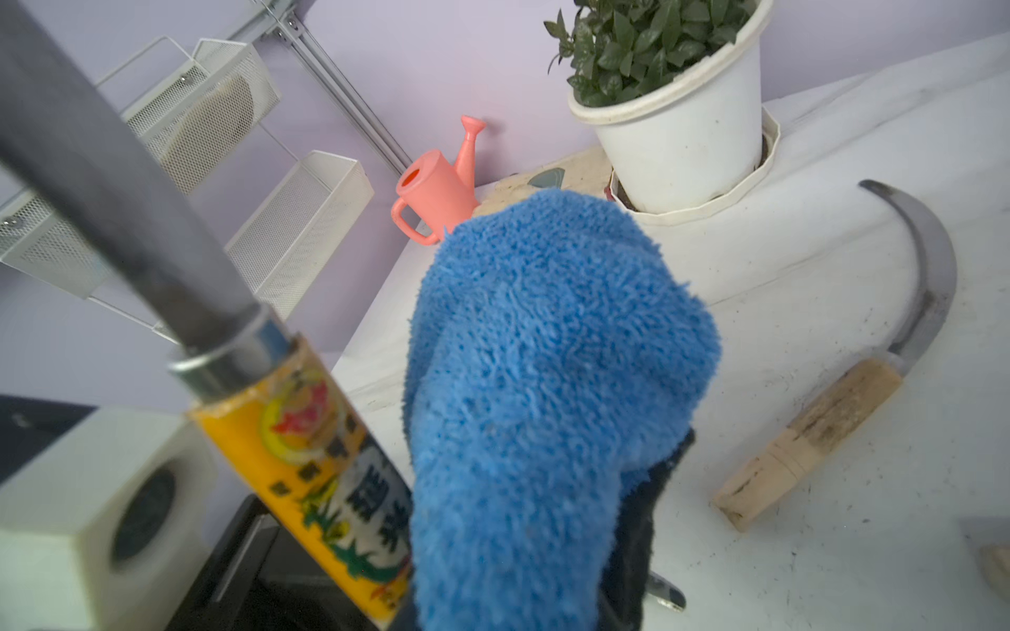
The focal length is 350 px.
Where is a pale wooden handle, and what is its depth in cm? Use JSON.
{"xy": [847, 404], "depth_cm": 20.6}
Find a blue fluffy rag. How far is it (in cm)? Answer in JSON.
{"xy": [566, 347], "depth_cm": 5.9}
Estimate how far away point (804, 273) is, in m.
0.279
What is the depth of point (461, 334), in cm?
6.5
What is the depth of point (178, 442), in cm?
8.2
